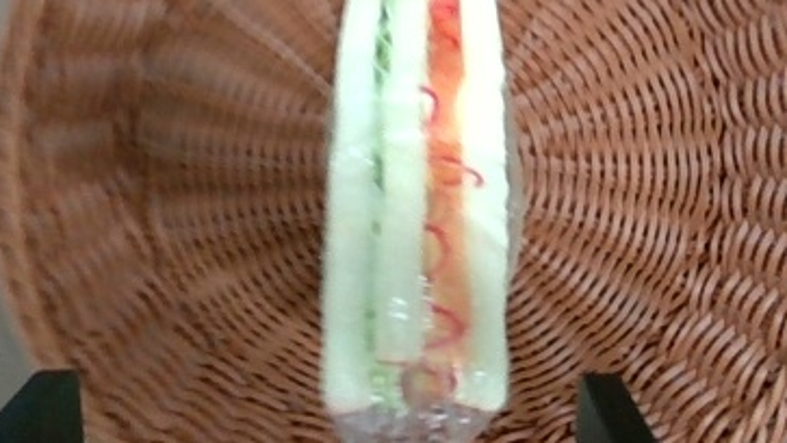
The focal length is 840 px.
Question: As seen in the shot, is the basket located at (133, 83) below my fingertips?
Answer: Nope.

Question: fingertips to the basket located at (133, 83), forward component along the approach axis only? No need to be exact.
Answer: Roughly 15 cm.

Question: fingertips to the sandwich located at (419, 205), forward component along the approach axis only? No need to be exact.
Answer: Roughly 5 cm.

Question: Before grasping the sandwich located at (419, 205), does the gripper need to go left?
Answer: Nope.

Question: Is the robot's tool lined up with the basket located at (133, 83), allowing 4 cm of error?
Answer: Nope.

